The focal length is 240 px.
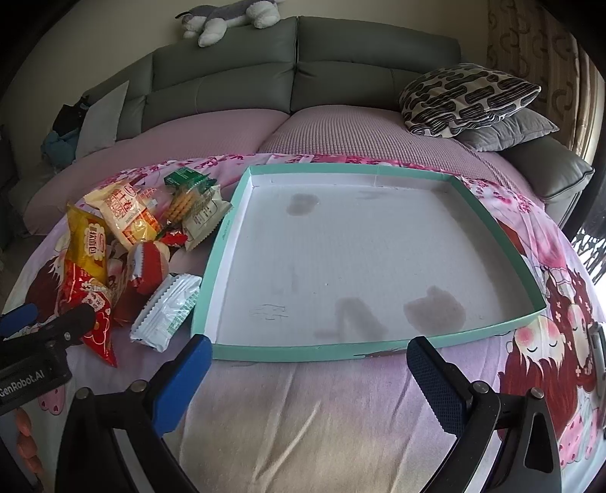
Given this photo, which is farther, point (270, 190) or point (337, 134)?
point (337, 134)

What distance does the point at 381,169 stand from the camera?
0.940 ft

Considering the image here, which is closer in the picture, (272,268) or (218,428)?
(218,428)

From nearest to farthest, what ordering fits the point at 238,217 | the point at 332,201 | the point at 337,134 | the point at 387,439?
the point at 387,439
the point at 238,217
the point at 332,201
the point at 337,134

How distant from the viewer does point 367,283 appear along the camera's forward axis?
185mm

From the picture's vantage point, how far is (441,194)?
11.48 inches

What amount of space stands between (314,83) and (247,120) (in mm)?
360

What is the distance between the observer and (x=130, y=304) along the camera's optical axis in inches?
5.79

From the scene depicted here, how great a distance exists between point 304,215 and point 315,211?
0.046 feet

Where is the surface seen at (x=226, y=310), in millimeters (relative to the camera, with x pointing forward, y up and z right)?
(169, -49, -59)

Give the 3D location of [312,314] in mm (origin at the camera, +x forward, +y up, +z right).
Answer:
(166, -50, 7)

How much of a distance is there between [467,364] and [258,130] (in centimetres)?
68.9

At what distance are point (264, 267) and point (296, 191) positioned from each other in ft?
0.408

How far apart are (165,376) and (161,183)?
35.7 centimetres

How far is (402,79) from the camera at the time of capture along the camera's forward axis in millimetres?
715

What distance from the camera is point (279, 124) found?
0.753 m

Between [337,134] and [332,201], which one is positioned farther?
[337,134]

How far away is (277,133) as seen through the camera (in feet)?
1.752

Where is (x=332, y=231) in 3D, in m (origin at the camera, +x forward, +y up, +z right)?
(0.231, 0.015, 0.029)

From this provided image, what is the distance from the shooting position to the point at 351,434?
0.103 meters

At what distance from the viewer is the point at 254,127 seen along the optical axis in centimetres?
62.0

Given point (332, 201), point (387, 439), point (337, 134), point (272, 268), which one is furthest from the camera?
point (337, 134)

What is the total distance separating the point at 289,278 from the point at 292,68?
1004 millimetres
